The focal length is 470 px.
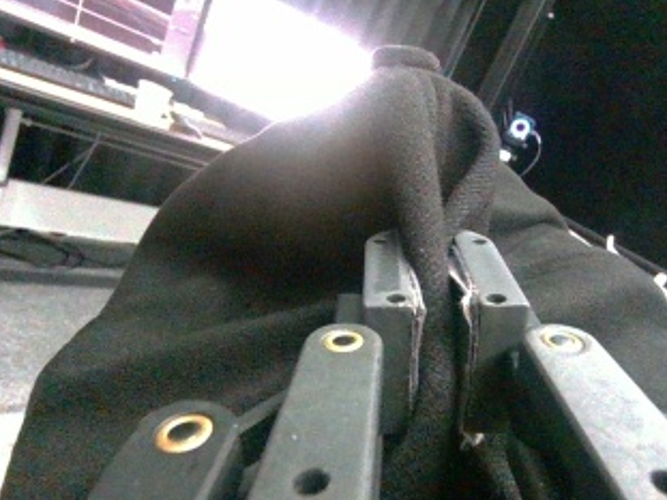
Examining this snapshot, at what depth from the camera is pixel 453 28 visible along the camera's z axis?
6.262 feet

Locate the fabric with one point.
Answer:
(282,243)

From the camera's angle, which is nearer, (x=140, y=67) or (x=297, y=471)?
(x=297, y=471)

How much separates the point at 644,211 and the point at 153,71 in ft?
5.320

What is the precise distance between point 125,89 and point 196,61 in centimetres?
24.2

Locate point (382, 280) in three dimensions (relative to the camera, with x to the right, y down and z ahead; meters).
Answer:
(0.010, 0.006, 0.088)

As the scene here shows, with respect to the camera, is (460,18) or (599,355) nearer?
(599,355)

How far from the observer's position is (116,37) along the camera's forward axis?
1444mm

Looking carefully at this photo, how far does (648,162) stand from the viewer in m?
1.414

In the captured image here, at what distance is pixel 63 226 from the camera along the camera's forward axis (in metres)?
1.708

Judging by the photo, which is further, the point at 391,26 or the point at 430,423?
the point at 391,26

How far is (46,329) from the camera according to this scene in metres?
1.577

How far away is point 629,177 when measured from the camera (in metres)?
1.455

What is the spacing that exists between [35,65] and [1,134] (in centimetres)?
32.1

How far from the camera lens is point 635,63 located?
1.530 meters

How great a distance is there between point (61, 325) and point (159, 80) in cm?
86.1

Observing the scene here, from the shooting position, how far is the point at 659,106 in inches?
56.20

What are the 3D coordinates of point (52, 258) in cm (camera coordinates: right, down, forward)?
(-110.1, 3.5, 195.3)
